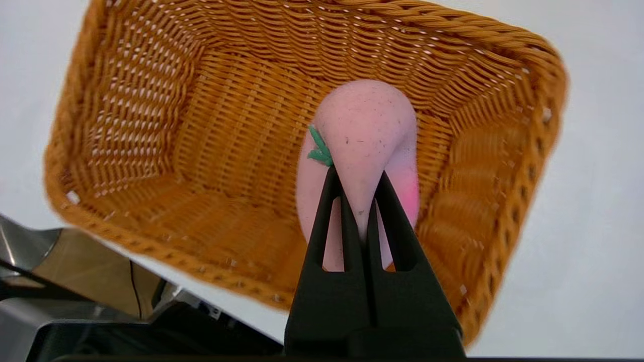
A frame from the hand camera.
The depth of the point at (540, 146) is 16.9 cm.
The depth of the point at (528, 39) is 16.8 cm.
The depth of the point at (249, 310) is 29.2 cm.
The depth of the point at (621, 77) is 25.9 cm.
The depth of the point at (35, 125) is 34.4 cm.
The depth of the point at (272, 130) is 28.0 cm.
